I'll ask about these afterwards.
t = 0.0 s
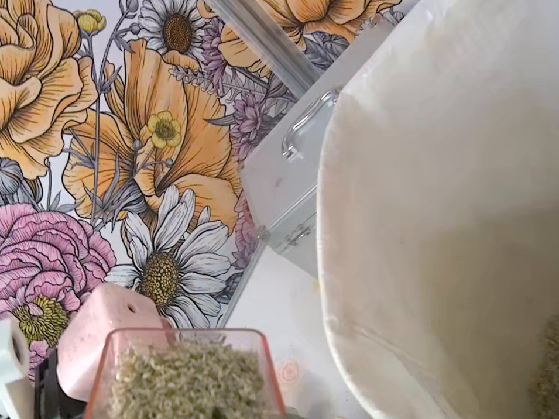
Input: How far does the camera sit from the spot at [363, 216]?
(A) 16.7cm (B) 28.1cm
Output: B
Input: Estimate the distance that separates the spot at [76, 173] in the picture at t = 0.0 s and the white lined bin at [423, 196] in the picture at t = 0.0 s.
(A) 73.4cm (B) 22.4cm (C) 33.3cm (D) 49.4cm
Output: D
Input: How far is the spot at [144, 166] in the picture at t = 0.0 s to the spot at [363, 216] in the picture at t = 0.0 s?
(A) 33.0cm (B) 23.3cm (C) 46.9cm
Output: C
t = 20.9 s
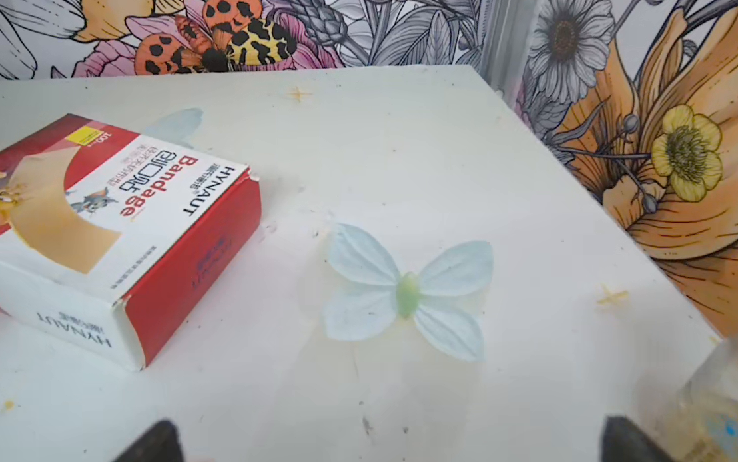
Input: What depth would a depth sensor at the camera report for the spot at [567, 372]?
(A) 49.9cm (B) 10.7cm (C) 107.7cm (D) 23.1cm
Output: D
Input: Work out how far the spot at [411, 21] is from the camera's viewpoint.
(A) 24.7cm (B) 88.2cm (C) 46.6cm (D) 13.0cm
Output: C
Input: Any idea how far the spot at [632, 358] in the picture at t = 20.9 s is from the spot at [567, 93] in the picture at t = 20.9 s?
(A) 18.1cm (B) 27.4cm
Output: B
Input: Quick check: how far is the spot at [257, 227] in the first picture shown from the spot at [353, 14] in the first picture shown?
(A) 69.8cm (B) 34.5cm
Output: B
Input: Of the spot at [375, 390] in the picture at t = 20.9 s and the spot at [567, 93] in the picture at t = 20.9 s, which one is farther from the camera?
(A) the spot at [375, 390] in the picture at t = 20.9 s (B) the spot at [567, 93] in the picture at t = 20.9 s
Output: B
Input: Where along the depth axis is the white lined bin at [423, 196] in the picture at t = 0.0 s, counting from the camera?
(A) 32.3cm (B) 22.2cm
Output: A
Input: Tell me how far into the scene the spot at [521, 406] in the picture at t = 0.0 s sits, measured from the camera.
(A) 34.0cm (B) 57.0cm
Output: A
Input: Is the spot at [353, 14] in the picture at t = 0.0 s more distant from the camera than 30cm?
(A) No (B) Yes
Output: B
